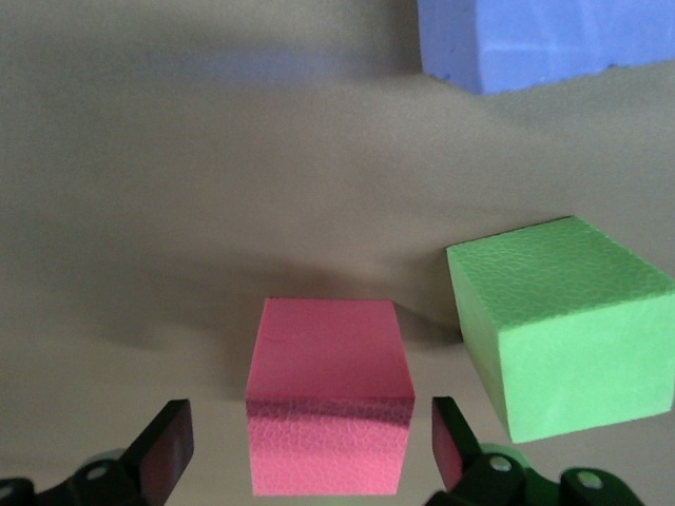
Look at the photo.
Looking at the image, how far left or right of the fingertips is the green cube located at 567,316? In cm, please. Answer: right: 8 cm
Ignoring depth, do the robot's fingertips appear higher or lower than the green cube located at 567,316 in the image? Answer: lower
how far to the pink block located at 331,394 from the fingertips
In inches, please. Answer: 1 in
